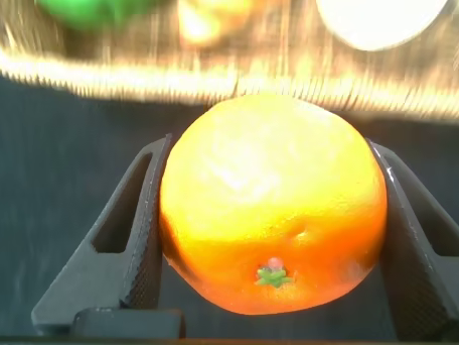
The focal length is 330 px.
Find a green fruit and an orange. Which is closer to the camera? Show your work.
Green fruit: at (93, 5), depth ≈ 17.1 cm
Orange: at (274, 192), depth ≈ 8.5 cm
Comparison: 8.5 < 17.1
Closer: orange
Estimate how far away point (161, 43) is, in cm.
21.9
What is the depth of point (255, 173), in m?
0.087
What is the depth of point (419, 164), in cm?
22.2
